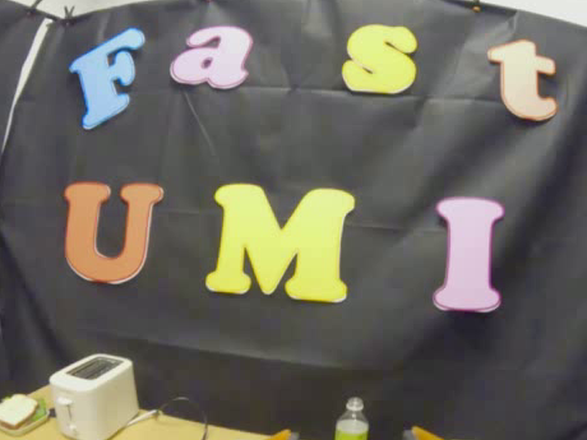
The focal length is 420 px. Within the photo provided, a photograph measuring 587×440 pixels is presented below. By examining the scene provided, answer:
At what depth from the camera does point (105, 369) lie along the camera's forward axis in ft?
2.65

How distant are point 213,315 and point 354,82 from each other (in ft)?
2.62

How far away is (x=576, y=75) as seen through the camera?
89.7 centimetres

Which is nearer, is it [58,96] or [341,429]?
[341,429]

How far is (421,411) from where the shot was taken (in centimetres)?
88.4

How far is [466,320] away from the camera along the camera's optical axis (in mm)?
891

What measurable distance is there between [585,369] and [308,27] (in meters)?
1.33

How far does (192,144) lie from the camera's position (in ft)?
3.62

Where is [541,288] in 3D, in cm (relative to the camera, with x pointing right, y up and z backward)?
(60.7, -17.6, -85.6)

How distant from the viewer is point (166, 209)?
1049mm

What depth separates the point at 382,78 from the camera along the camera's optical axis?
1054 mm

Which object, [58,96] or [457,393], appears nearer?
[457,393]

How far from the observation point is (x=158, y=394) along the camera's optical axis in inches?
38.84

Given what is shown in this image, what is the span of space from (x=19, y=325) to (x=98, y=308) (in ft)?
1.12

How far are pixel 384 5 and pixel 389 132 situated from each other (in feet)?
1.64

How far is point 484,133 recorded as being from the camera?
953 millimetres

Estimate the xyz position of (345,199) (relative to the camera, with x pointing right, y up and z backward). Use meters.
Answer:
(0.128, 0.059, -1.018)

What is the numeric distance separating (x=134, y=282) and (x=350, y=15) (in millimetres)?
1061

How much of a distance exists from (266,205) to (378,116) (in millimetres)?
394

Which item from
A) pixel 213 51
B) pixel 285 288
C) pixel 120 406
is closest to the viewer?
pixel 120 406

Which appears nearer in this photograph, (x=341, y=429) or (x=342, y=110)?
(x=341, y=429)

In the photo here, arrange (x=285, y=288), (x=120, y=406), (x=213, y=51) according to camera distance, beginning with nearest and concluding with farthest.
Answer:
(x=120, y=406) < (x=285, y=288) < (x=213, y=51)

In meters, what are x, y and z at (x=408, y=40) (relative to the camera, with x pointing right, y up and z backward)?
(0.309, 0.605, -1.051)
